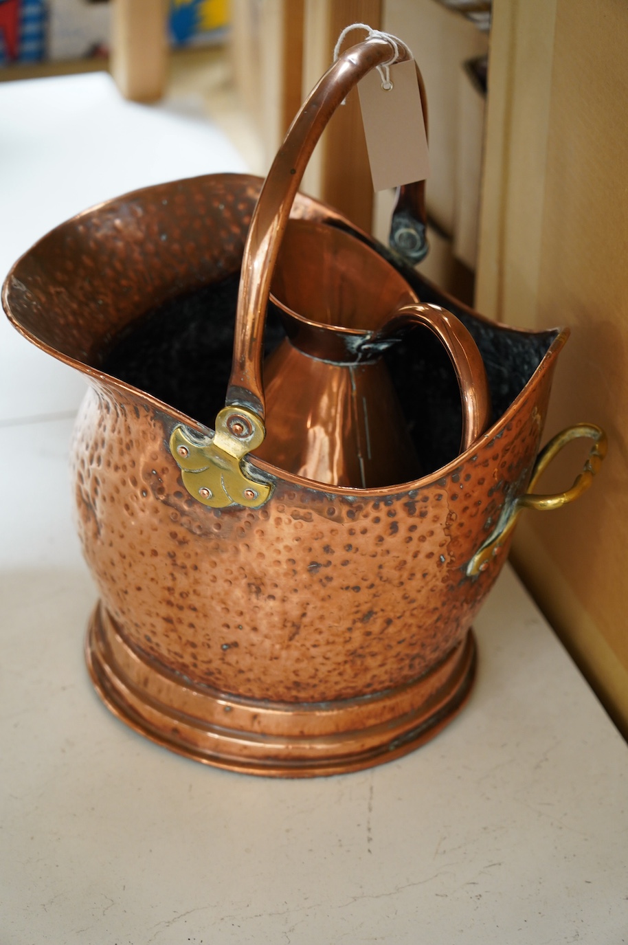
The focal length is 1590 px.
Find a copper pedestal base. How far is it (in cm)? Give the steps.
Location: (270, 720)
Edge pixels: (100, 695), (443, 726)
Size in pixels = √((443 - 100)² + (726 - 695)²) = 344 px
Real size ≈ 22.2 cm
Distance = focal length · real size / size in pixels = 1590 · 22.2 / 344 = 102.6 cm
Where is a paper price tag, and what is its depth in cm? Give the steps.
Location: (394, 126)
Edge pixels: (390, 66), (398, 185)
Size in pixels = √((398 - 390)² + (185 - 66)²) = 119 px
Real size ≈ 7.3 cm
Distance = focal length · real size / size in pixels = 1590 · 7.3 / 119 = 97.5 cm
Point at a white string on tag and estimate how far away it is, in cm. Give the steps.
Location: (381, 36)
Edge pixels: (343, 28), (396, 62)
Size in pixels = √((396 - 343)² + (62 - 28)²) = 63 px
Real size ≈ 3.6 cm
Distance = focal length · real size / size in pixels = 1590 · 3.6 / 63 = 90.9 cm
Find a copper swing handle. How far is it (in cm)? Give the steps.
Location: (280, 213)
Edge pixels: (221, 414), (365, 40)
Size in pixels = √((365 - 221)² + (414 - 40)²) = 401 px
Real size ≈ 21.4 cm
Distance = focal length · real size / size in pixels = 1590 · 21.4 / 401 = 84.9 cm
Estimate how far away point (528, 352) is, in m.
1.03
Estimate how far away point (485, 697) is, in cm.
109.4
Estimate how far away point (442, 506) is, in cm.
91.6
